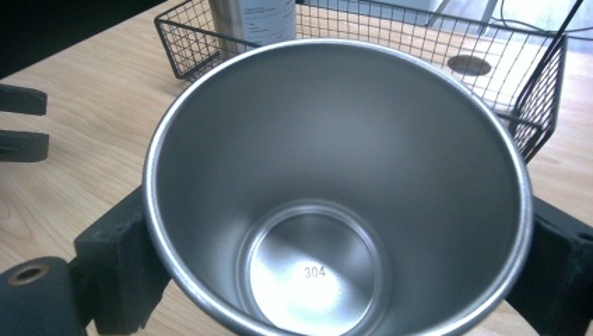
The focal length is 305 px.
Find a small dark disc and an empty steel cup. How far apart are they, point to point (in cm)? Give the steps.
Small dark disc: at (467, 66), depth: about 37.4 cm
Empty steel cup: at (336, 174), depth: about 11.5 cm
Gap in the image plane: about 23.5 cm
Depth gap = 37.4 - 11.5 = 25.9 cm
Straight-line distance = sqrt(gap in the image plane^2 + depth gap^2) = sqrt(23.5^2 + 25.9^2) = 35.0 cm
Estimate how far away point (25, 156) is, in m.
0.23
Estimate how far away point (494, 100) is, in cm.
32.9
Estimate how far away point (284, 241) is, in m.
0.12
